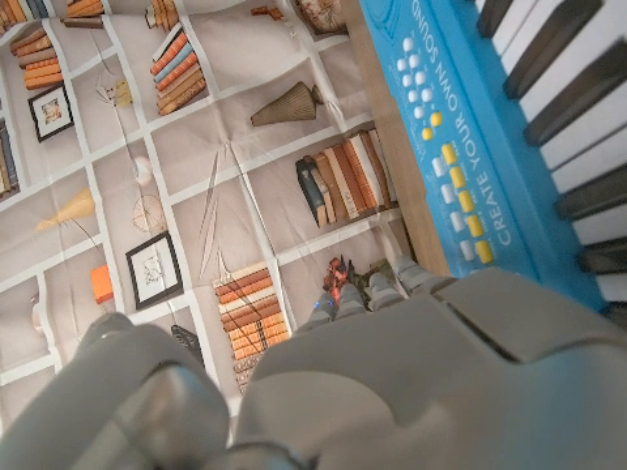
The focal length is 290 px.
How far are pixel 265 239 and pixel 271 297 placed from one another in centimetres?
9.0

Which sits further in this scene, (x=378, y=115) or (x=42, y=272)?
(x=42, y=272)

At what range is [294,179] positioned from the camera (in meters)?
0.509

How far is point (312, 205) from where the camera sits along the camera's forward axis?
49.6 centimetres

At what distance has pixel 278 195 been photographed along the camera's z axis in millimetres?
508

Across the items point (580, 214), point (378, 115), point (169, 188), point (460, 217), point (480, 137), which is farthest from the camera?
point (169, 188)

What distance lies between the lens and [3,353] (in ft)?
1.790

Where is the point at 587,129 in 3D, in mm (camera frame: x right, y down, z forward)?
(89, -31, 98)

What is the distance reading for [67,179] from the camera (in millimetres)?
582

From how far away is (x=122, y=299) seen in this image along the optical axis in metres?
0.523

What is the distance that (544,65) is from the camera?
0.107 meters

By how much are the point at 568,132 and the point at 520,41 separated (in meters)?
0.038

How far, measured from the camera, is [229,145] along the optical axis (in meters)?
0.538

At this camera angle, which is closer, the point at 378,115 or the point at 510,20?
the point at 510,20

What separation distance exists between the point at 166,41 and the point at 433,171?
0.635 meters

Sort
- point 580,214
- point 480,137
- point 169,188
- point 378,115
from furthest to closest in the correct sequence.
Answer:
point 169,188 > point 378,115 > point 480,137 > point 580,214

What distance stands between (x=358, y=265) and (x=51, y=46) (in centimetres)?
81.1

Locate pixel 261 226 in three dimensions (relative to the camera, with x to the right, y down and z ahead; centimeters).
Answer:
(-9.0, -1.3, 50.2)

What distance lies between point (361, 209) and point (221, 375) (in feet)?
1.129

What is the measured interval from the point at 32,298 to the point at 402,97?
2.424 feet

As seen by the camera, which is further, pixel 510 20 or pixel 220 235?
pixel 220 235

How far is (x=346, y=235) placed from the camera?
0.480 meters

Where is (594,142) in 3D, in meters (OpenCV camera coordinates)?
(0.090, -0.027, 0.097)
